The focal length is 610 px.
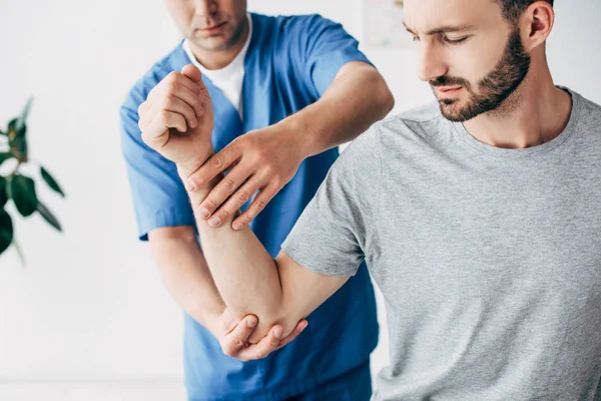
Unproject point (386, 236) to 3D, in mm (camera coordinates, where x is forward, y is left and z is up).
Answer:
(1077, -150, -62)

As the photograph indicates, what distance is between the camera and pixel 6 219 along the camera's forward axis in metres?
2.41

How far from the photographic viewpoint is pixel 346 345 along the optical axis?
1.45 meters

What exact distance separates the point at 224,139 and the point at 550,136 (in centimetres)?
70

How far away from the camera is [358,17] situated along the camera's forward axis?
8.41ft

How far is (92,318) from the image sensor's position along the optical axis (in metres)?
2.90

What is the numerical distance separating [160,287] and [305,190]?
161 centimetres

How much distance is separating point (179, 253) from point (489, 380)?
0.72 m

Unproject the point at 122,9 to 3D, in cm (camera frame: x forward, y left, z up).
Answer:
(262, 76, 82)

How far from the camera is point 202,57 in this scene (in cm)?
144

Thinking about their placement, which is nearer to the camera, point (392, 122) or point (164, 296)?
point (392, 122)

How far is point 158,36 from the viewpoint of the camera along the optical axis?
2.63m

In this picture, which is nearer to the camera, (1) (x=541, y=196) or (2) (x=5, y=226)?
(1) (x=541, y=196)

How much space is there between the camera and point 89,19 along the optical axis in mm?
2645

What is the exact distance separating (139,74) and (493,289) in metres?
2.07

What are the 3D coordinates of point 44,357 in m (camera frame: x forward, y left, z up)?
(2.96, 1.23, -0.76)

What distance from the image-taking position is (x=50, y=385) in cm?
293

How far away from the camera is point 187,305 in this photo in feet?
4.41

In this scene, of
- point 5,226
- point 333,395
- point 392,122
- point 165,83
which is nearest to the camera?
point 165,83

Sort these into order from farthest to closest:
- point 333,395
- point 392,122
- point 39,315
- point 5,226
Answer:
point 39,315 > point 5,226 > point 333,395 > point 392,122

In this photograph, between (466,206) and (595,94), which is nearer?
(466,206)

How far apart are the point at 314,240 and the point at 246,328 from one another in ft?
0.66

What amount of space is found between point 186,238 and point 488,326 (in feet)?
2.39
